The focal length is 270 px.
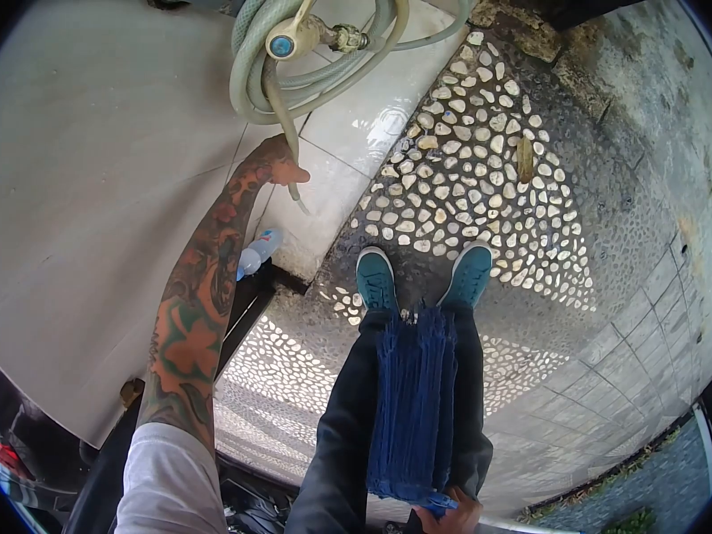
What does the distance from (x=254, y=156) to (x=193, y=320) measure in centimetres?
23.1

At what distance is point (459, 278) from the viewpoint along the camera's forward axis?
0.662 metres

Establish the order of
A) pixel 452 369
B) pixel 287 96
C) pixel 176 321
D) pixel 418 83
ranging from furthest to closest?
pixel 418 83 > pixel 452 369 > pixel 287 96 > pixel 176 321

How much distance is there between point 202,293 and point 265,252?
503mm

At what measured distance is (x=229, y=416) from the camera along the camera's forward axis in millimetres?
1470

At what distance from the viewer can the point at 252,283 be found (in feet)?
2.550

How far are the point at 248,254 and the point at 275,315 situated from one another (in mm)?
315

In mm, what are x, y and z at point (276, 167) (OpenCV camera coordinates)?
(-108, -135, 343)

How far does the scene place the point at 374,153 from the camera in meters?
0.656

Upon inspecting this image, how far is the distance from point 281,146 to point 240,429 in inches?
75.16

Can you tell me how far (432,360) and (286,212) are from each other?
557mm

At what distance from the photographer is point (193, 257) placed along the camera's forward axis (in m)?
0.246

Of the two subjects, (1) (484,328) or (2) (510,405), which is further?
(2) (510,405)

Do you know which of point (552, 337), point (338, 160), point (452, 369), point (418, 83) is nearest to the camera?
point (452, 369)

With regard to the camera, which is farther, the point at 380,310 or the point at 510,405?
the point at 510,405

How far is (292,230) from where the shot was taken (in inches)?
31.10

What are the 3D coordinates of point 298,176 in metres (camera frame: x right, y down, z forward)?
(-0.091, -0.142, 0.405)

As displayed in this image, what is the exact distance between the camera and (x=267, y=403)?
1.254 meters

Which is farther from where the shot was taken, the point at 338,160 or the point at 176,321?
the point at 338,160

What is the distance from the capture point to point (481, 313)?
76.5 centimetres

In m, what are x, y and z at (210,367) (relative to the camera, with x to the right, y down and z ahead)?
(-0.143, 0.099, 0.228)

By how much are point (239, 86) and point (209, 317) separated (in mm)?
228

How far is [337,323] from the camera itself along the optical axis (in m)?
0.880
